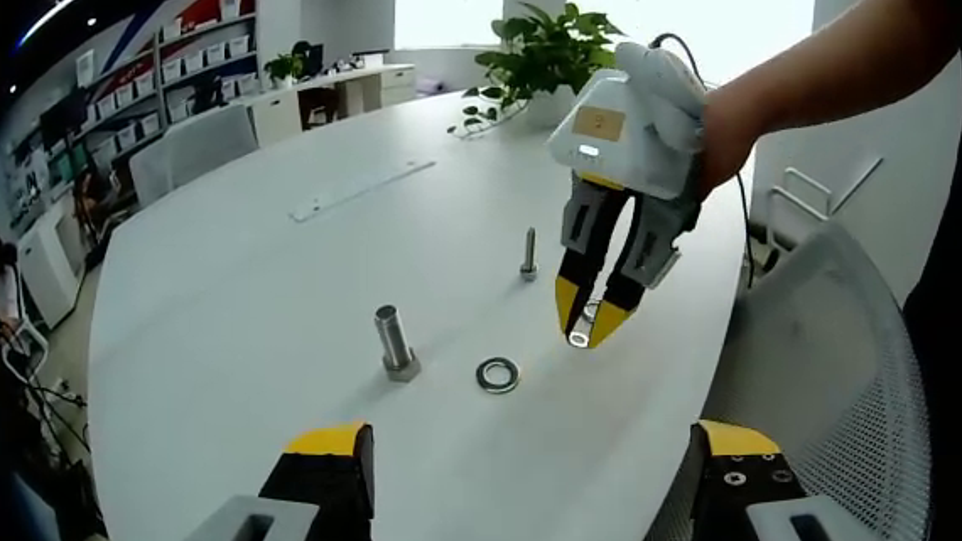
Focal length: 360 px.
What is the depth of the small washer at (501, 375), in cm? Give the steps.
True size ≈ 3.5 cm
Edge pixels: (476, 375), (518, 375)
Apparent size = 518 - 476 = 42 px
Distance = focal length × true size / apparent size = 360 × 3.5 / 42 = 30.0 cm
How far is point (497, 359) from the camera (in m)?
0.296
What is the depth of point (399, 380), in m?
0.271
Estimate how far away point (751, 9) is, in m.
1.603
